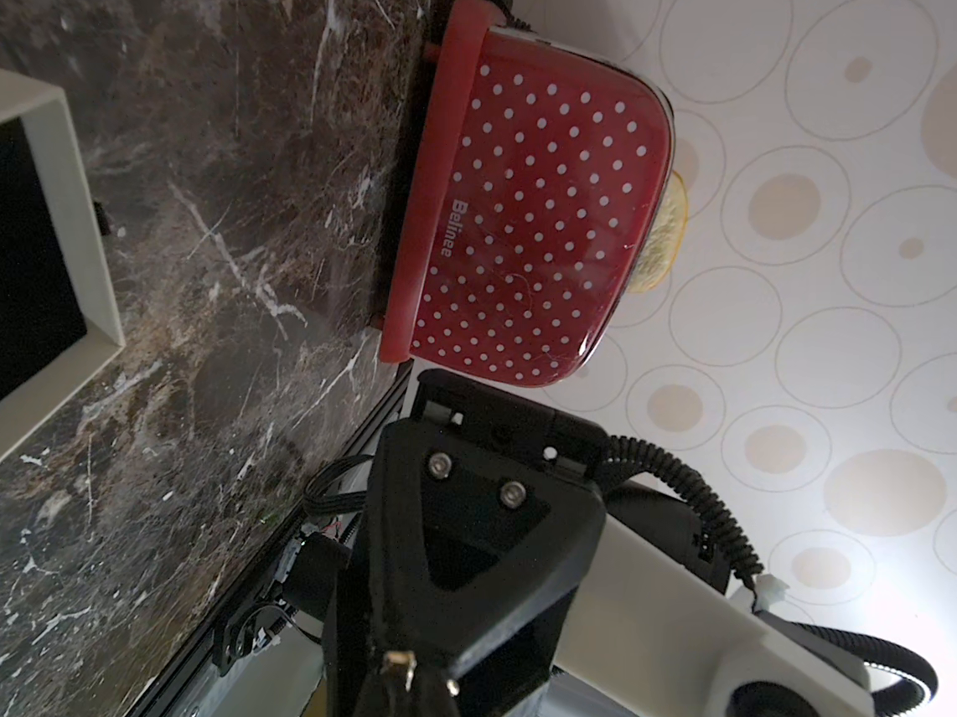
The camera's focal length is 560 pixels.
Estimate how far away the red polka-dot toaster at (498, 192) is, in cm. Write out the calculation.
Physical span ≈ 18.0 cm
Endpoints: (414, 176), (653, 222)
Span in pixels = √((653 - 414)² + (222 - 176)²) = 243 px
Distance from the camera = focal length · physical span / span in pixels = 560 · 18.0 / 243 = 41.5 cm
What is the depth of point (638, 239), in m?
0.422
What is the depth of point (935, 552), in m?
0.613
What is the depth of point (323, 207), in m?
0.348
